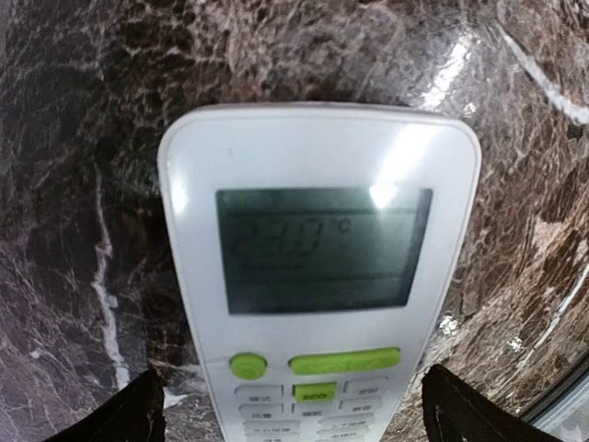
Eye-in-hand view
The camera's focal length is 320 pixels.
the display located at (322,249) depth from viewpoint = 54 mm
depth at the green buttons located at (341,360) = 67 mm
range the green buttons located at (341,360) to point (40,364) = 117 mm
depth order point (282,327) vs point (456,311) - farther = Point (456,311)
